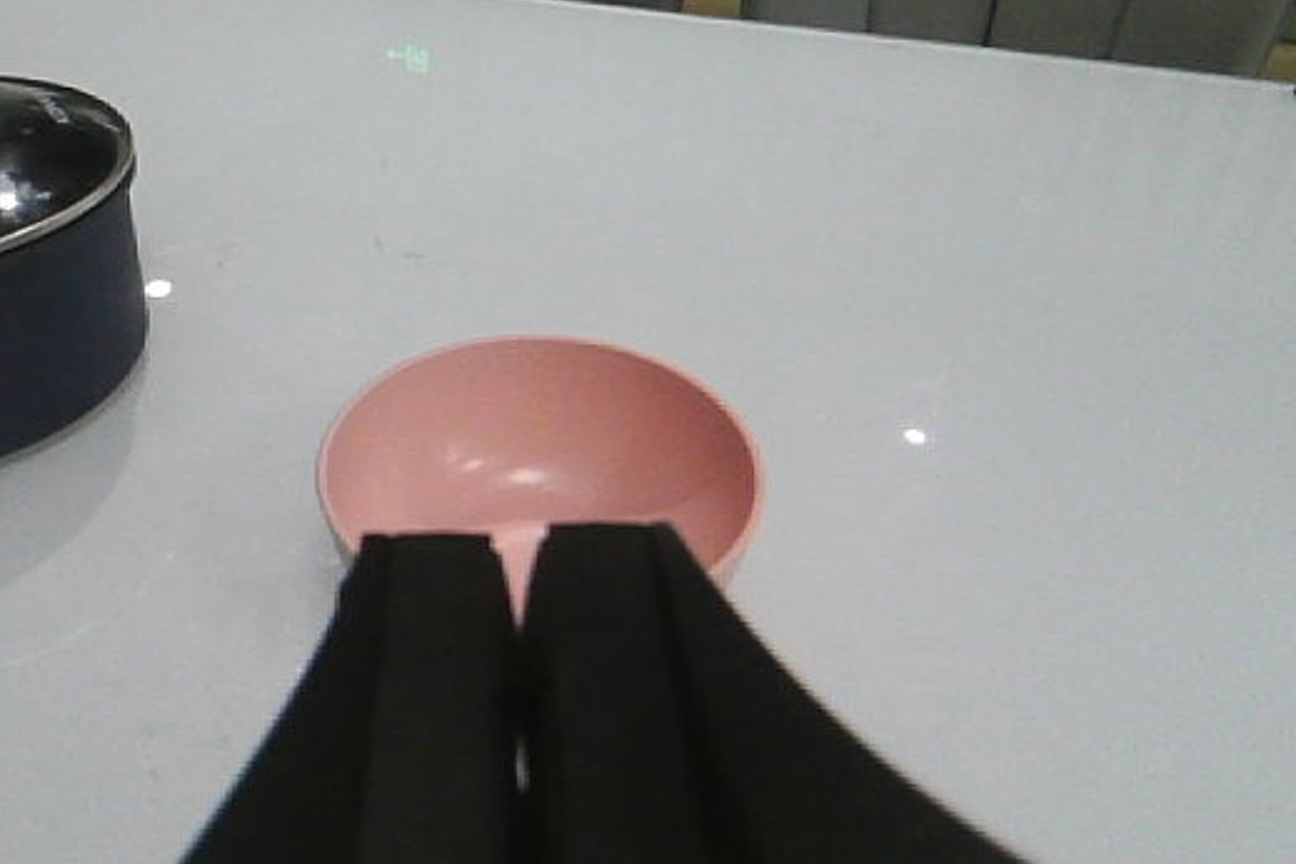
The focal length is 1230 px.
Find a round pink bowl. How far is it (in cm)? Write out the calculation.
Location: (488, 438)
Edges: (322, 499), (753, 442)
Apparent size = sqrt((753 - 322)**2 + (499 - 442)**2) = 435 px
True size ~ 13.6 cm
Depth = focal length * true size / apparent size = 1230 * 13.6 / 435 = 38.5 cm
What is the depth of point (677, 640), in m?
0.097
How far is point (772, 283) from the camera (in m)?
0.572
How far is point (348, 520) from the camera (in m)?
0.361
